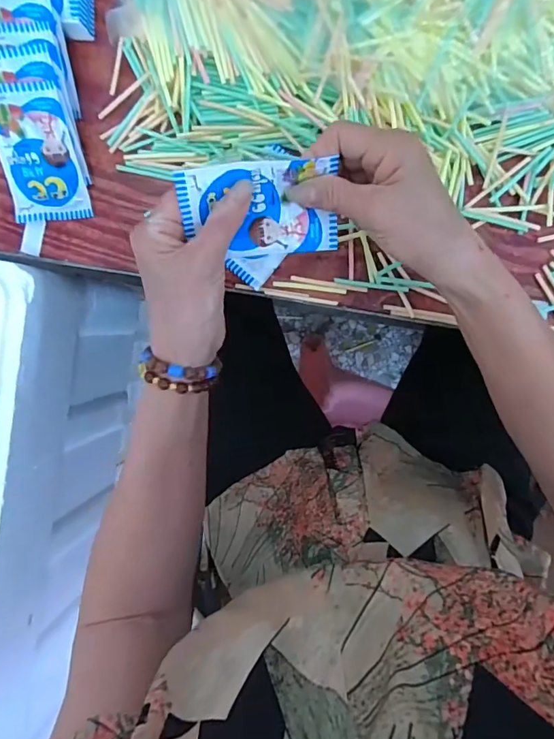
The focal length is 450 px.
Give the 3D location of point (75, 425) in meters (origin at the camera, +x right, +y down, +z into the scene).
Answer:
(-0.213, 0.058, 0.498)

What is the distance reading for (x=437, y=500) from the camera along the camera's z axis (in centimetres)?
39.8

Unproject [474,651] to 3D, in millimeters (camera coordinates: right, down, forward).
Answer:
(96, 136, 220)

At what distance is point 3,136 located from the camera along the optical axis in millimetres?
373

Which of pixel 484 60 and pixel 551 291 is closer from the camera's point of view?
pixel 484 60

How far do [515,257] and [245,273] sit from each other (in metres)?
0.23

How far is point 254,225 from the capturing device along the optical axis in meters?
0.31

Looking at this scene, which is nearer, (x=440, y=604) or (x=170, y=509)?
(x=440, y=604)

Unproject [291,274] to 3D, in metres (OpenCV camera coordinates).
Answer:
(0.013, -0.084, 0.389)

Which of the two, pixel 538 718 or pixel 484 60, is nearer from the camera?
pixel 538 718

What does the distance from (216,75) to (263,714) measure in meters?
0.41

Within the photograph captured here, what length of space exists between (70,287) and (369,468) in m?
0.34

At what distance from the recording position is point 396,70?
12.88 inches

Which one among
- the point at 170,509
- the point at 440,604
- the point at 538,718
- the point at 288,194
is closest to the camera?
the point at 538,718

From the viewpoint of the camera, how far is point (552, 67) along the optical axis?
31.9 cm

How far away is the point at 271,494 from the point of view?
456 millimetres

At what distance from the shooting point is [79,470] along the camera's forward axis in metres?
0.53

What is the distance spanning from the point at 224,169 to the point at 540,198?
0.847ft

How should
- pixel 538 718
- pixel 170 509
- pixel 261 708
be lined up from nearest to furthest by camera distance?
pixel 538 718 → pixel 261 708 → pixel 170 509

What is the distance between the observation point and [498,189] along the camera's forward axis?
353mm

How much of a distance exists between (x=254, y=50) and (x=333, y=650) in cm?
40.4

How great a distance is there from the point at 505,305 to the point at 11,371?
0.39 metres

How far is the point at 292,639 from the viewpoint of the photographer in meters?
0.26
